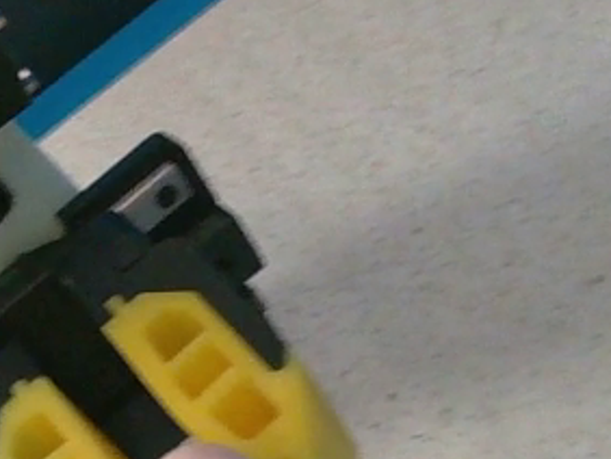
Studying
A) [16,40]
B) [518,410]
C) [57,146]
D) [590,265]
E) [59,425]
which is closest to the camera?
[59,425]

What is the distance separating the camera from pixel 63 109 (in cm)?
70.5

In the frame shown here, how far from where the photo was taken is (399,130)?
0.514 metres

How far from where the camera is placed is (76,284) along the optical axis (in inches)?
6.98

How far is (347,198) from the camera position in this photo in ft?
1.631

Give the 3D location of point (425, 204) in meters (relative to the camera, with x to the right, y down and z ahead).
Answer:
(0.063, -0.013, 0.473)

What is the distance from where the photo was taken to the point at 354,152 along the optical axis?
0.519 m

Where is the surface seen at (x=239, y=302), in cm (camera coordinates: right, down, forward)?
(-1.3, 1.4, 16.8)

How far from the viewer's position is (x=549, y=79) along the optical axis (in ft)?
1.623

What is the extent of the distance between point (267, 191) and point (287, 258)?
0.059 m

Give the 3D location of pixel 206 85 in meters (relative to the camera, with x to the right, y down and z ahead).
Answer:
(-0.072, -0.104, 0.621)

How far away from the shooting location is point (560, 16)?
1.708 feet

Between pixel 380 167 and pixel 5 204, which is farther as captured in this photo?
pixel 380 167

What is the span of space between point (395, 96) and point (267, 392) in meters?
0.398

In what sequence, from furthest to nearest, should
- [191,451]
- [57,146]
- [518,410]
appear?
1. [57,146]
2. [518,410]
3. [191,451]

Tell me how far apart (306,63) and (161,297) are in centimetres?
43.7

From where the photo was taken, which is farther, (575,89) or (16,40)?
(16,40)

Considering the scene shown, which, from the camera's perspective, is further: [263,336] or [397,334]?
[397,334]

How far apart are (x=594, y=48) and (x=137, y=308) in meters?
0.390

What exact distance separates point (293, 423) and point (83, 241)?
0.067 m

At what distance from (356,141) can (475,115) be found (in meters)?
0.069

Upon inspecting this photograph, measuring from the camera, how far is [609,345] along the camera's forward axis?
0.385 m

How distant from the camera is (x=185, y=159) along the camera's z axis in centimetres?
20.5
